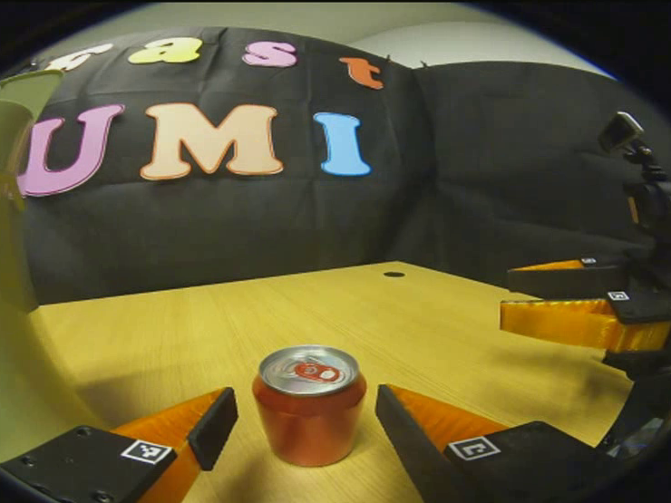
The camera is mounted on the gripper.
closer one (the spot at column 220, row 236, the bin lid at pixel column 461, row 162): not in view
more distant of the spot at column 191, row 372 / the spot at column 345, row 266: spot at column 345, row 266
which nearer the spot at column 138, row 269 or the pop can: pop can
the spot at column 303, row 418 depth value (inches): 5
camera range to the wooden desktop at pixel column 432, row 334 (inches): 15
